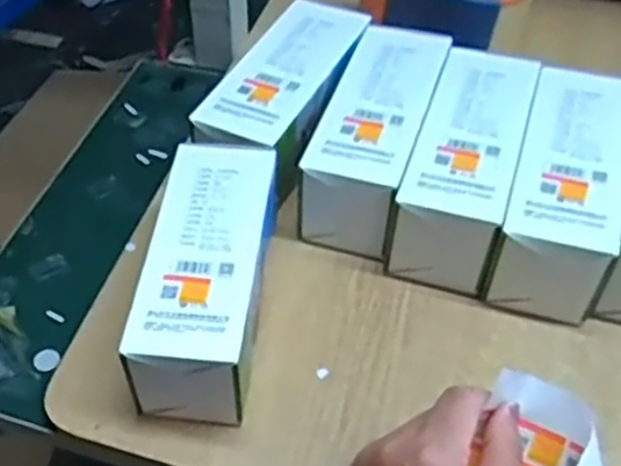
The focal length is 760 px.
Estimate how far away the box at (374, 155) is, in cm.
57.6
